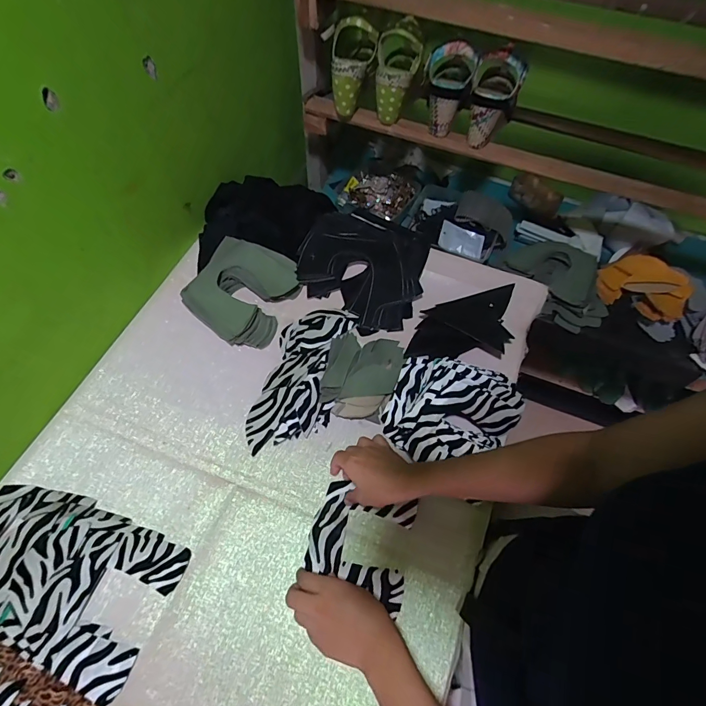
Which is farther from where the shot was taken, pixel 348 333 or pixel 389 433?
pixel 348 333

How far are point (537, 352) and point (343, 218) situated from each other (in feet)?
1.852

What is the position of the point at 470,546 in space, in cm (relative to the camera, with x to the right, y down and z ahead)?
(14.9, 24.6, 50.3)

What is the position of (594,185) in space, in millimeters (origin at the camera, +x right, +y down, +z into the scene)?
(437, -304, 714)

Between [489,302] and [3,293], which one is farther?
[489,302]

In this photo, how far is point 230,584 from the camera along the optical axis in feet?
1.555

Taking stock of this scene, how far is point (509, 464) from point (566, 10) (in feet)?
2.506

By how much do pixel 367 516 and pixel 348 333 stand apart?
27.7cm

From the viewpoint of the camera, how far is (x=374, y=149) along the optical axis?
1.097 m

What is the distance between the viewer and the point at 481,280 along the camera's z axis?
2.332 ft

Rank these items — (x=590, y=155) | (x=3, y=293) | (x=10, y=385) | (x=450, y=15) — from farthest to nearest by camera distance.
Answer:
1. (x=590, y=155)
2. (x=450, y=15)
3. (x=10, y=385)
4. (x=3, y=293)

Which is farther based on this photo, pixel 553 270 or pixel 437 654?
pixel 553 270

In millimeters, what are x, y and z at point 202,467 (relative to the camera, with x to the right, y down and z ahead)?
(-205, 157, 542)

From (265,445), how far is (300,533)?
0.124 m

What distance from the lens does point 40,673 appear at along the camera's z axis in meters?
0.423

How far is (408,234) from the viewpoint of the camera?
74.2 centimetres

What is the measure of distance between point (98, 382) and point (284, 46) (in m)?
0.722

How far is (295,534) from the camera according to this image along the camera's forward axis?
0.506 metres

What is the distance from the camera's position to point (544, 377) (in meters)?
1.221

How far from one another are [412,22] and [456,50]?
94 millimetres

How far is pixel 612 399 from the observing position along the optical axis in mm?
1188

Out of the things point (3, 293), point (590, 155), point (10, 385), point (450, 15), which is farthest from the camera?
point (590, 155)

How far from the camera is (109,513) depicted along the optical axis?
50.4 centimetres
